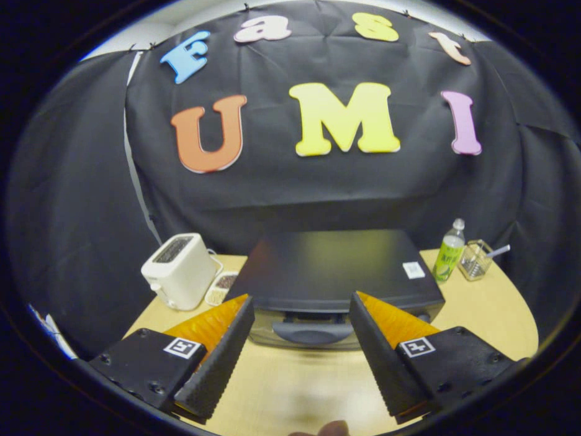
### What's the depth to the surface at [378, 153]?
0.566 m.

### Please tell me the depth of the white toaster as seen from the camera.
0.426 m.

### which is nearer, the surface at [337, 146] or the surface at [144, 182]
The surface at [337, 146].

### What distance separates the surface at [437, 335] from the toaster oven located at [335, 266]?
0.271 m.

